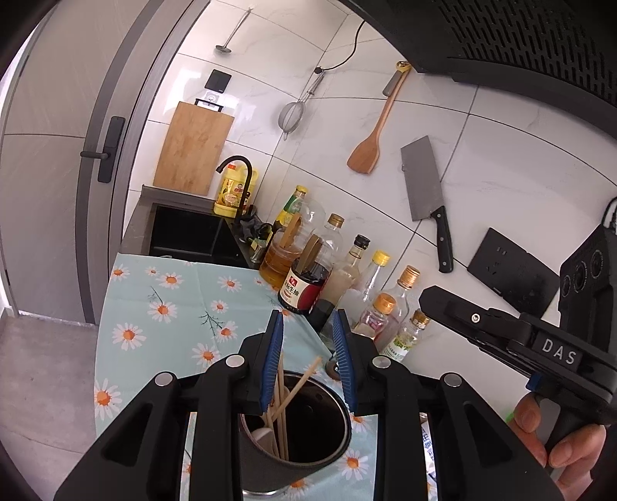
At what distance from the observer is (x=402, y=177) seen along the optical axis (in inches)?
19.33

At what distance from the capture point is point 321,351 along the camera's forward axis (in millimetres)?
500

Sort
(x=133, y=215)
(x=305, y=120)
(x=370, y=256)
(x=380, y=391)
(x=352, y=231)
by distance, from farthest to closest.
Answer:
1. (x=305, y=120)
2. (x=133, y=215)
3. (x=352, y=231)
4. (x=370, y=256)
5. (x=380, y=391)

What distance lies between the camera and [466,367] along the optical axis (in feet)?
1.080

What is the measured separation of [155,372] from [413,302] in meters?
0.480

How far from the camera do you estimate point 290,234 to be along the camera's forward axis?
61.5cm

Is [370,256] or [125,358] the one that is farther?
[370,256]

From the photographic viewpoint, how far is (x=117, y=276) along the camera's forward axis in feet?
1.288

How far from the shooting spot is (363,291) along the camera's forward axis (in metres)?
0.487

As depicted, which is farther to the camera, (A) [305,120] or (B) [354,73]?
(A) [305,120]

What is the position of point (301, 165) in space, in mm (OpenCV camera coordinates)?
(-32, -334, 821)

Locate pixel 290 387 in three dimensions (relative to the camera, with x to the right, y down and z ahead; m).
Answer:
(-0.020, 0.130, 0.215)

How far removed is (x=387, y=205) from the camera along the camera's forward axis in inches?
20.39

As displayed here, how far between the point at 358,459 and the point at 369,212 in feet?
1.714

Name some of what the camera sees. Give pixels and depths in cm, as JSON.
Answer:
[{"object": "wooden spatula", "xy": [368, 148], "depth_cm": 56.3}, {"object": "cleaver", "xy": [423, 189], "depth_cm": 43.3}]

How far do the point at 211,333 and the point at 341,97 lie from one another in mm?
809

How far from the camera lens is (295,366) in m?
0.430

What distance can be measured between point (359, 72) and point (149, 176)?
90.5 centimetres
